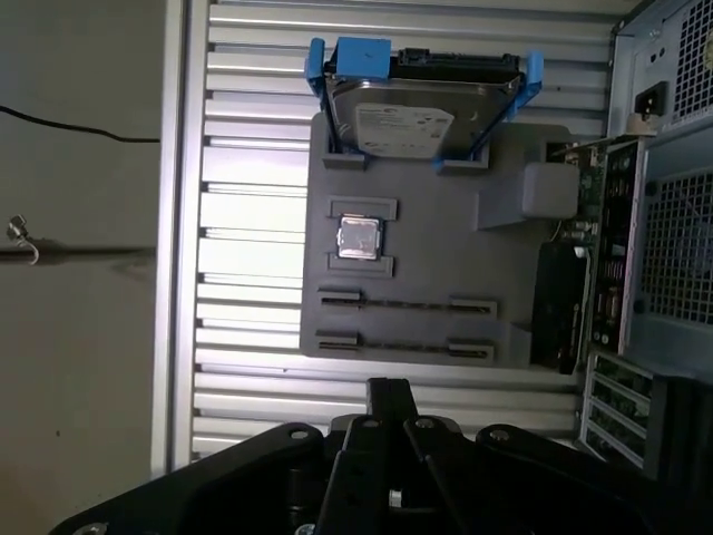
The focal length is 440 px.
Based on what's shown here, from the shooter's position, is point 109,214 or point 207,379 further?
point 109,214

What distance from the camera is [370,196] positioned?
1.202 ft

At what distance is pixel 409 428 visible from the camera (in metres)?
0.11

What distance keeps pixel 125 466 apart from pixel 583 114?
54.14 inches

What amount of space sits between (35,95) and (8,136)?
132mm

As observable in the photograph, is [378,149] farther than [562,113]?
No

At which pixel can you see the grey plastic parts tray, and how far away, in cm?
[446,262], 36.9 cm

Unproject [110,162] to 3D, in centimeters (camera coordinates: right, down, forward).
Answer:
(-66.1, -29.6, 116.9)

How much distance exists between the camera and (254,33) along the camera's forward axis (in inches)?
14.59

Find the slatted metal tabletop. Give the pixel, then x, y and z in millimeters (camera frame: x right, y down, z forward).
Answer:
(246, 223), at (-95, -42, 379)

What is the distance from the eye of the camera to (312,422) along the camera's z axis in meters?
0.39

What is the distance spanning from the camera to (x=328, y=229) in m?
0.37

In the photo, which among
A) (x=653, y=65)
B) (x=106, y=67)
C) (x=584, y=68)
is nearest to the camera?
(x=653, y=65)

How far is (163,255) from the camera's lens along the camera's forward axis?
37.9 cm

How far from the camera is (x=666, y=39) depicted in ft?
1.04

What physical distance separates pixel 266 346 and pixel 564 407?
0.867ft

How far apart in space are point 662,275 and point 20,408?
1495 millimetres

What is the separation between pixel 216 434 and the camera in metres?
0.39

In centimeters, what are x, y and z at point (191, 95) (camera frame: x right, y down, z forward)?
(-14.3, -15.2, 37.6)
